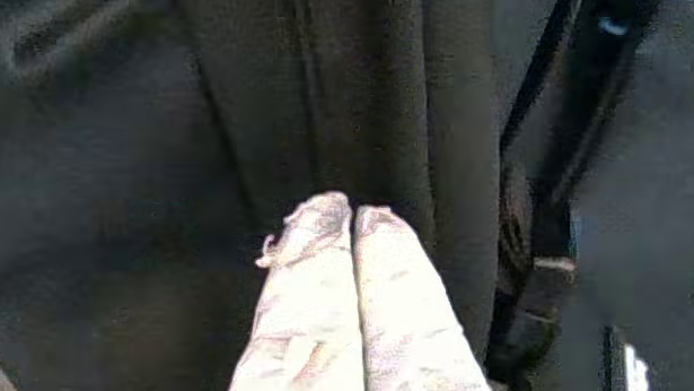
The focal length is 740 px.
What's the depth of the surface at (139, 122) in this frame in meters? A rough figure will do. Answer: 0.14 m
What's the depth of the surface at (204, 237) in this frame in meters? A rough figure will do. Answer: 0.15 m
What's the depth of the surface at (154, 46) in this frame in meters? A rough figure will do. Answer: 0.14 m
